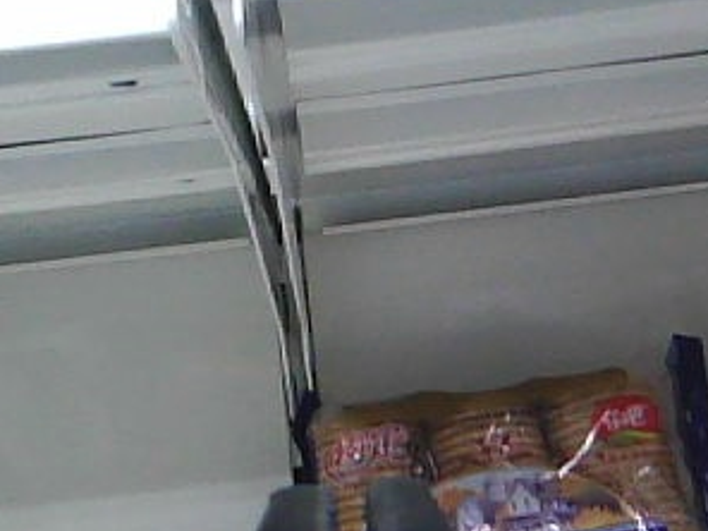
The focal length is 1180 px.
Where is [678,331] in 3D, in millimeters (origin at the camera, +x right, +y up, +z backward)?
(171, -35, -626)

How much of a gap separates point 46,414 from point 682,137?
1.157 feet

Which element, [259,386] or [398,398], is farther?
[259,386]

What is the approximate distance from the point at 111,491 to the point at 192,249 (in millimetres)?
135

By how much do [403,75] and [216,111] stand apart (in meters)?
0.068

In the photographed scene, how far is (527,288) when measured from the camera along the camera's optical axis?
63.2 cm

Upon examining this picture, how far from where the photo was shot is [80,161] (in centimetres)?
42.1

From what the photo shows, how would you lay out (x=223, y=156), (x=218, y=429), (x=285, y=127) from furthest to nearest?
(x=218, y=429), (x=223, y=156), (x=285, y=127)

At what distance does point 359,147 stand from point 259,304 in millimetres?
195

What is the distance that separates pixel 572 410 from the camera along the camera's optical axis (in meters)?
0.561

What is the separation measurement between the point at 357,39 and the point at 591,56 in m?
0.092

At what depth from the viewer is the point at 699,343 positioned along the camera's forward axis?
0.597 meters

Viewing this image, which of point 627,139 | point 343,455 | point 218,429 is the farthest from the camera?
point 218,429

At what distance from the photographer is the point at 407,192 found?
1.859 feet

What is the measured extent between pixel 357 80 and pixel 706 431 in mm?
303

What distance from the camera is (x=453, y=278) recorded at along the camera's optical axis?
24.89 inches

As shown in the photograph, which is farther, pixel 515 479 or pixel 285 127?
pixel 515 479

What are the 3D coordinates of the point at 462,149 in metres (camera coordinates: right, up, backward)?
(0.044, 0.047, -0.481)

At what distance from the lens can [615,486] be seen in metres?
0.545

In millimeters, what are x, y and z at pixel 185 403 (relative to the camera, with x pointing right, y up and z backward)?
(-90, -74, -629)

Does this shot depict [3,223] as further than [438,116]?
Yes

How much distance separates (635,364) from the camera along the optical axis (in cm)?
62.3

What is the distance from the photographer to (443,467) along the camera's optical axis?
1.812ft
